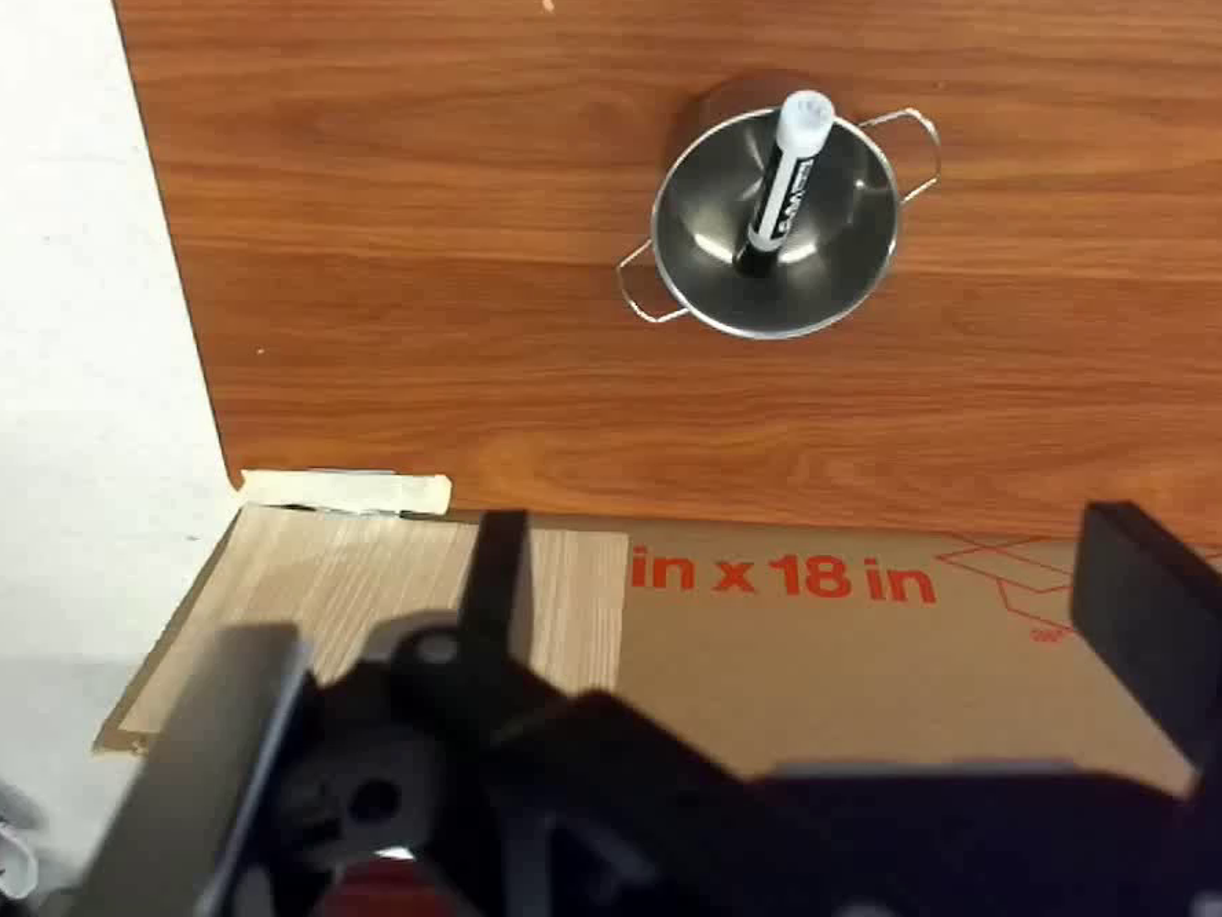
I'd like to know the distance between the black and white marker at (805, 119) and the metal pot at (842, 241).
9.4 cm.

